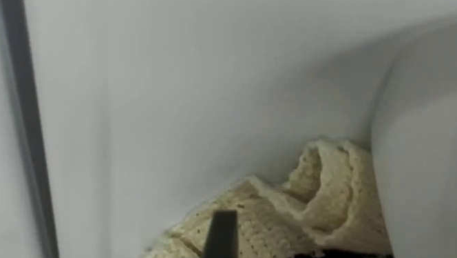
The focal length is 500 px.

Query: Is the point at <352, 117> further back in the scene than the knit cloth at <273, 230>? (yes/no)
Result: no
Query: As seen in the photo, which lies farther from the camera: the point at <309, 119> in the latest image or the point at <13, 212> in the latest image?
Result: the point at <13, 212> in the latest image
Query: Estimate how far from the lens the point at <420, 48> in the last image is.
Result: 9.1 inches
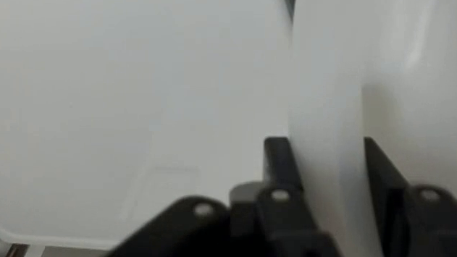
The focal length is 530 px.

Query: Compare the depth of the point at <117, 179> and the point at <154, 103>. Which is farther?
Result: the point at <117, 179>
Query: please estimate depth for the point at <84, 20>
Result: 19.9 inches
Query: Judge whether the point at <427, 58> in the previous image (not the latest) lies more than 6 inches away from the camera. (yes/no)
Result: yes
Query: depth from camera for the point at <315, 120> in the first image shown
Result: 10.6 inches
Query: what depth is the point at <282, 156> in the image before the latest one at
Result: 11.4 inches
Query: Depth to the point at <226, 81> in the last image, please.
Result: 20.7 inches
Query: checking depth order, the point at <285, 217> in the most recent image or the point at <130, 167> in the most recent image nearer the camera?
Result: the point at <285, 217> in the most recent image
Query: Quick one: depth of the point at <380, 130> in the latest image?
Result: 7.0 inches
